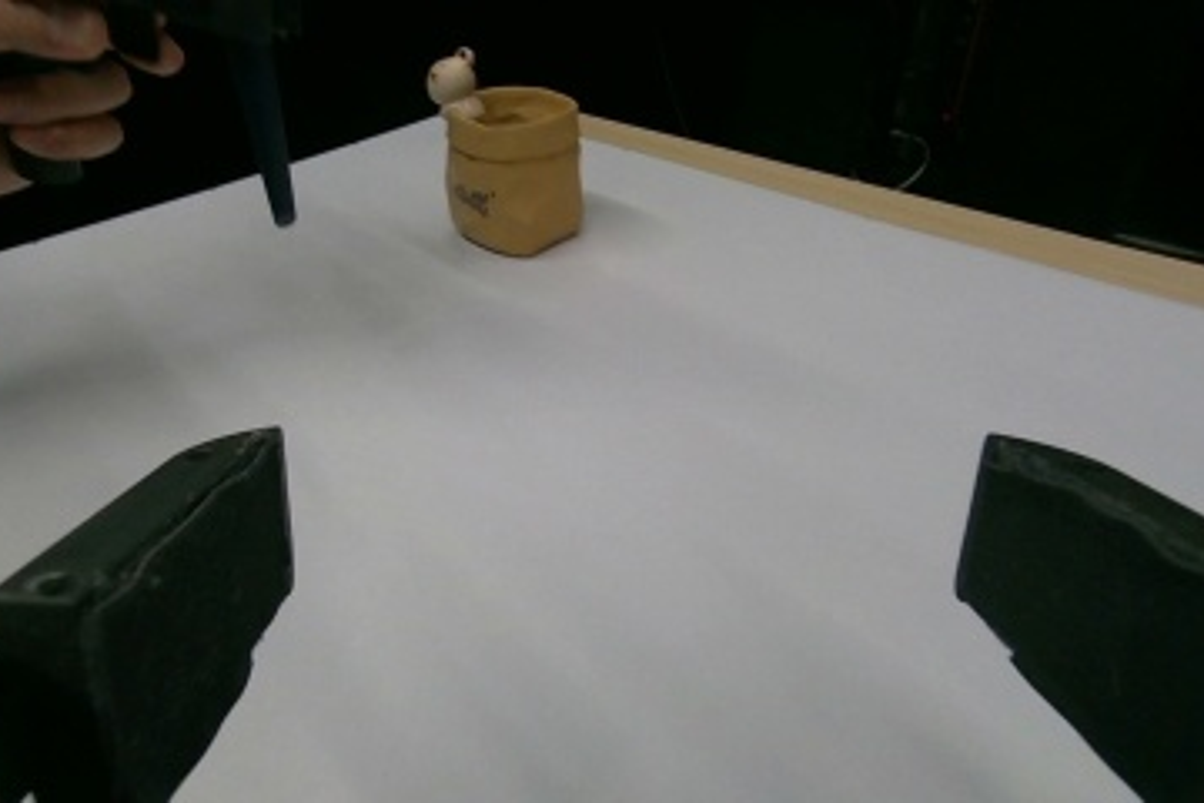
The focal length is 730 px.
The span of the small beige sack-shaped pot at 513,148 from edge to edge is eight centimetres.
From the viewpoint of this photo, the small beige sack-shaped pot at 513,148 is thirty-nine centimetres away.
